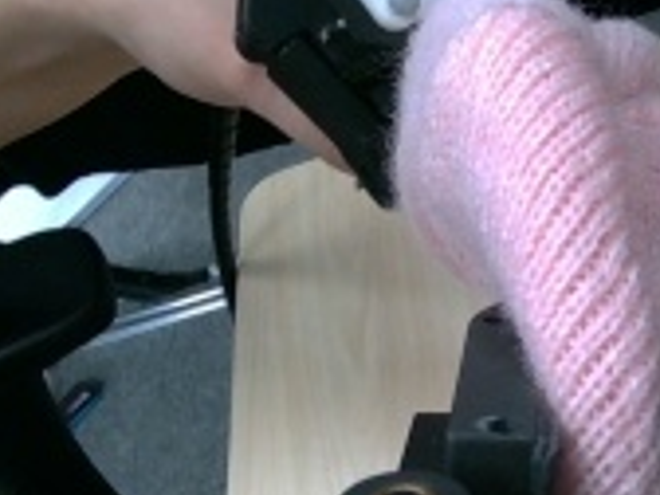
Which is further off, the spot at pixel (261,257) or the pink knitted cloth seen at (591,284)?
[A] the spot at pixel (261,257) [B] the pink knitted cloth seen at (591,284)
A
For this image, determine the depth of the spot at pixel (524,64).
[A] 0.043 m [B] 0.182 m [C] 0.021 m [D] 0.088 m
D
how much behind the spot at pixel (591,178) is the spot at pixel (56,163)
[A] 0.577 m [B] 0.890 m [C] 1.371 m [D] 2.114 m
C
Range to the spot at pixel (418,481)?
[A] 0.144 m [B] 0.072 m
B
